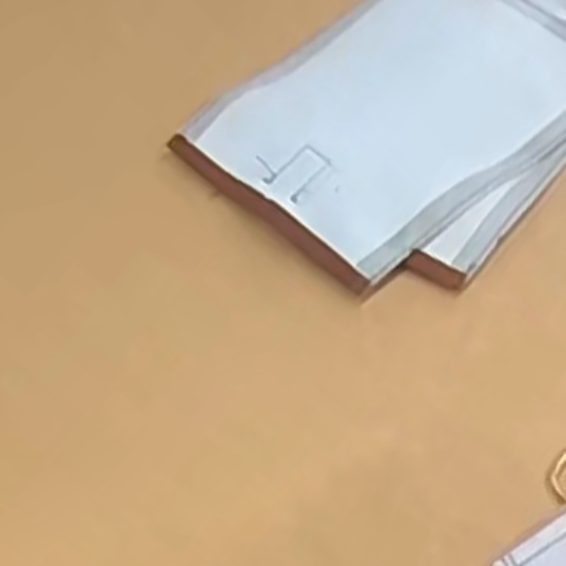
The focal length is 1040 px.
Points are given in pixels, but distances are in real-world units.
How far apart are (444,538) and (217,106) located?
22.2cm

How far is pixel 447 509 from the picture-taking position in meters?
0.376

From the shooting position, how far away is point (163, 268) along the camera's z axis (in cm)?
45.7

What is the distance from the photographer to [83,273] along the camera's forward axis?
1.510 feet

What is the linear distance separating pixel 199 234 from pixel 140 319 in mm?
47

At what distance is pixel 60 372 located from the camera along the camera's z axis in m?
0.432

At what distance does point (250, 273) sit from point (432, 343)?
0.287 feet

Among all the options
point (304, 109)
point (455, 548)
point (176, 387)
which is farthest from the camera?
point (304, 109)

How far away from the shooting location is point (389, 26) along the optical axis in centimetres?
50.5

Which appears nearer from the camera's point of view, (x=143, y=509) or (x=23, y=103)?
(x=143, y=509)

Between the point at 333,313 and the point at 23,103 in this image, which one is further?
the point at 23,103

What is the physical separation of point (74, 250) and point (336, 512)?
0.169 meters

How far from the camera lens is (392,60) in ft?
1.609

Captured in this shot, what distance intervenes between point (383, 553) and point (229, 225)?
16.4 centimetres

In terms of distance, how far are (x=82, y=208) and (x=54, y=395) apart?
0.304ft

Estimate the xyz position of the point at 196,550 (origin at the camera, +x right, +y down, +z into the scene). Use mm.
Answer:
(-31, 97, 380)

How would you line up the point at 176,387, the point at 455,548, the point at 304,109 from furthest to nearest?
the point at 304,109
the point at 176,387
the point at 455,548

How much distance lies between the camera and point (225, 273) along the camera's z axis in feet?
1.484

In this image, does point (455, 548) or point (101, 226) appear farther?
point (101, 226)

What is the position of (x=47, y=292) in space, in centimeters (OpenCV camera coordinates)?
(-9.8, 0.4, 45.5)

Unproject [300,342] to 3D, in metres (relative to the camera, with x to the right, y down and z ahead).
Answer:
(0.007, 0.024, 0.428)

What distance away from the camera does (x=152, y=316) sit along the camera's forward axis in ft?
1.463

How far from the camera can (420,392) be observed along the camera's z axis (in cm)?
40.2
